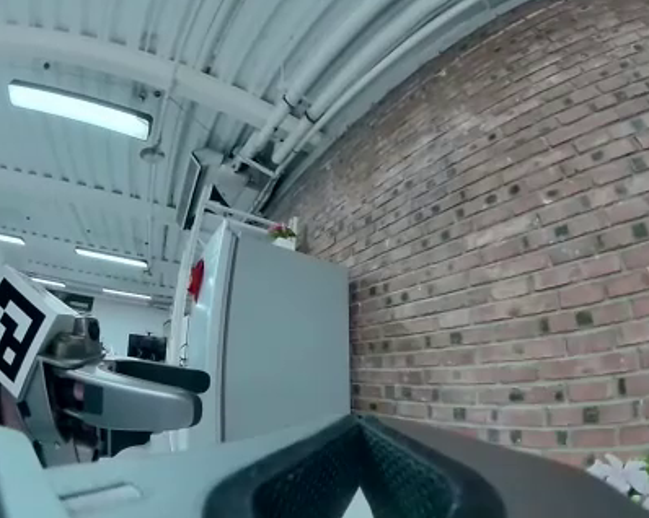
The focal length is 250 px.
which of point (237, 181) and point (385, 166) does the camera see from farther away Point (237, 181) is further.
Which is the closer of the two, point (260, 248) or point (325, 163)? Point (260, 248), I think.
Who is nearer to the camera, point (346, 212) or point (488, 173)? Looks like point (488, 173).
